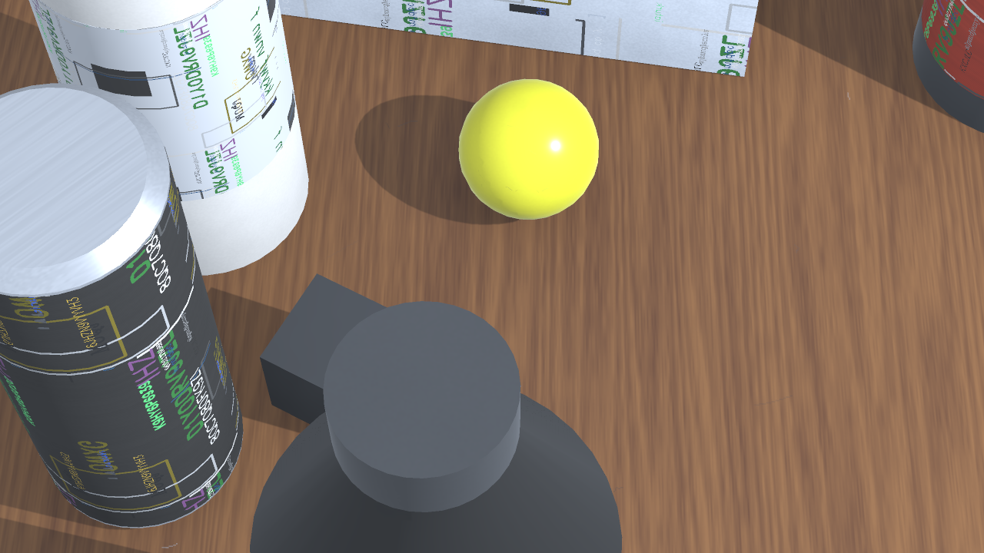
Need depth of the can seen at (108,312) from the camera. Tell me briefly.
Estimated at 39.5 centimeters.
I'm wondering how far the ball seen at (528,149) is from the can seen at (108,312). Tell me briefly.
15.3 centimeters or so.
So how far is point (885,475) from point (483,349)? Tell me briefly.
That's roughly 24.3 centimeters.
